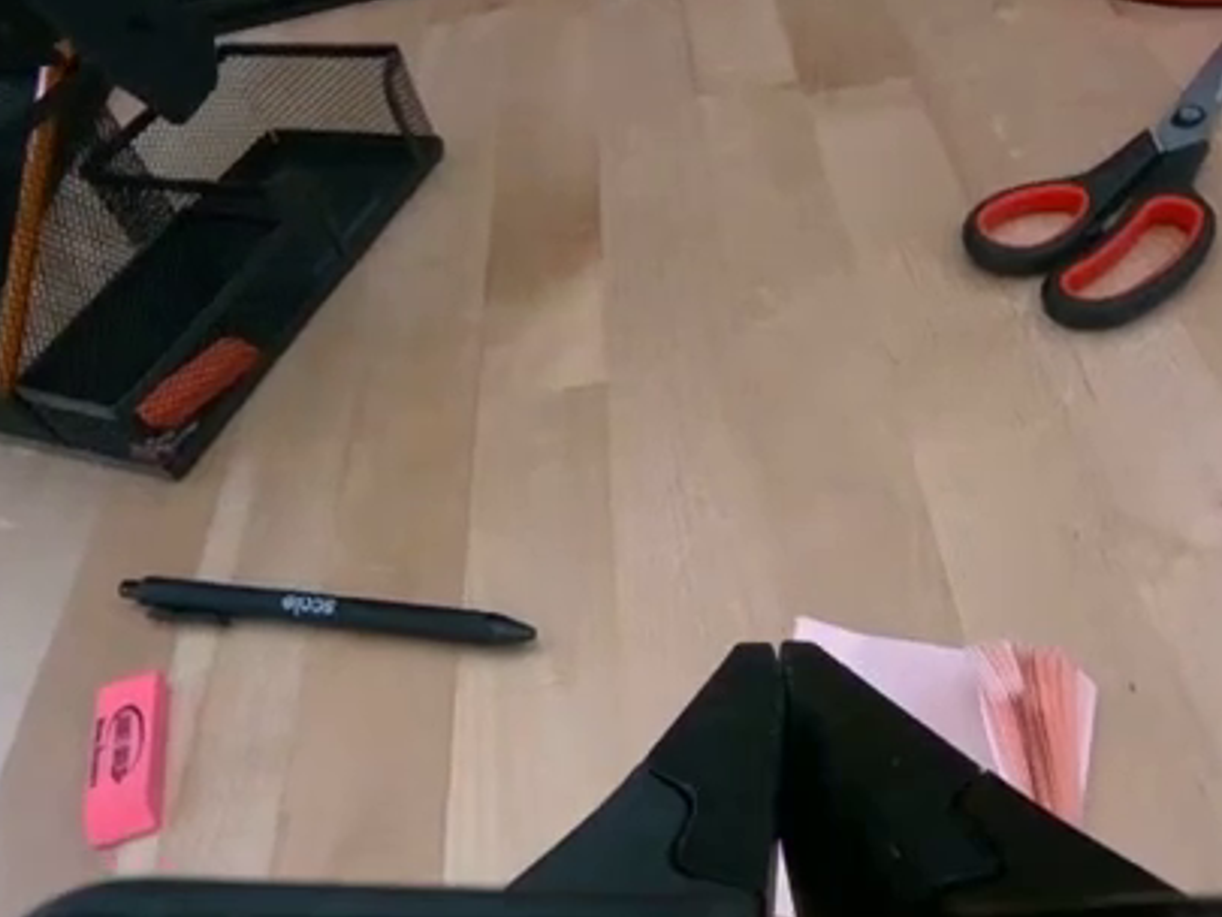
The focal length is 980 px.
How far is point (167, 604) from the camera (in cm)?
30.8
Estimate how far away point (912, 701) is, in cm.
24.2
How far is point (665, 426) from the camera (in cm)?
32.3
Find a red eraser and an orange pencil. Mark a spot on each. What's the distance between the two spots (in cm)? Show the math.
Red eraser: at (197, 384), depth ~ 35.3 cm
Orange pencil: at (25, 227), depth ~ 35.4 cm
Gap in the image plane ~ 8.7 cm
Depth gap = 35.4 - 35.3 = 0.1 cm
Distance = sqrt(gap in the image plane**2 + depth gap**2) = sqrt(8.7**2 + 0.1**2) = 8.7 cm
